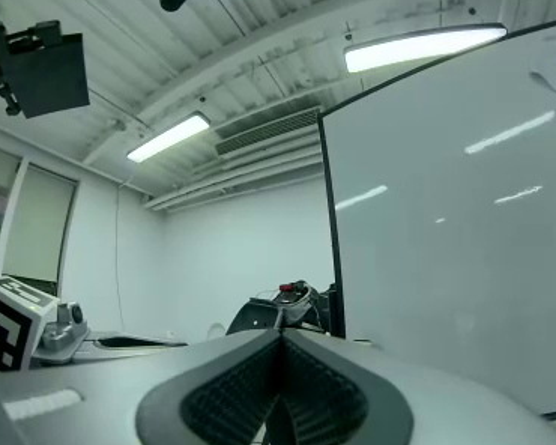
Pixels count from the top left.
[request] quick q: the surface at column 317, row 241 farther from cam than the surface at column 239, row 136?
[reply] Yes
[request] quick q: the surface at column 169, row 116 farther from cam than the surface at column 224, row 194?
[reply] No
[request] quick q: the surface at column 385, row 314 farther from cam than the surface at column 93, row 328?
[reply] No
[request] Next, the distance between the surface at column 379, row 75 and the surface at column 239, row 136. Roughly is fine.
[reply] 1.4 meters
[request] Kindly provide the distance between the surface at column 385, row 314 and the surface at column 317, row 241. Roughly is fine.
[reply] 2.1 meters
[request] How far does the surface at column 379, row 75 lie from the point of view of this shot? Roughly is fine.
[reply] 1.6 meters
